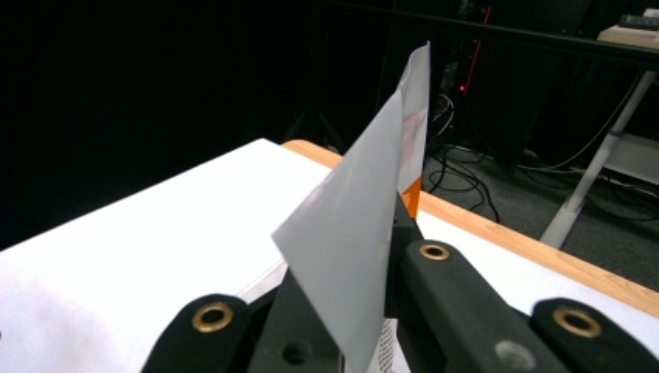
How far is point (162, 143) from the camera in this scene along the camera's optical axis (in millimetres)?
1065

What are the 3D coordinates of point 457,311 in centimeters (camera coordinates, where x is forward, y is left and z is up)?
(5.6, -2.1, -2.1)

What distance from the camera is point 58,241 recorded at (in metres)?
0.335

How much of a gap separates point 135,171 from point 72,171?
6.49 inches

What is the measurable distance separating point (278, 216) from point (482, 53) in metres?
1.698

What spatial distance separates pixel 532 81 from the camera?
1295 millimetres

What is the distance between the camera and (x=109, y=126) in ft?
3.049

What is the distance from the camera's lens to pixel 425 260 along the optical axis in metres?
0.070

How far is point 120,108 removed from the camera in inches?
36.69

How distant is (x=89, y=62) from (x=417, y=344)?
40.98 inches

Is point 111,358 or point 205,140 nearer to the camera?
point 111,358

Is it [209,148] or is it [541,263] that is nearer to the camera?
[541,263]

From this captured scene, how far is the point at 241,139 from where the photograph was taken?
1303 mm

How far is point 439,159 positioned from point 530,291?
5.150ft

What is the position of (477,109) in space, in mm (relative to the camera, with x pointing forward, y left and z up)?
(1754, -776, 399)

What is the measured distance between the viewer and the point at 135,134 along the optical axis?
38.99 inches

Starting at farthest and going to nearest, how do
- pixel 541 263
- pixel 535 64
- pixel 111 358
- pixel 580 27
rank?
pixel 535 64 > pixel 580 27 > pixel 541 263 > pixel 111 358
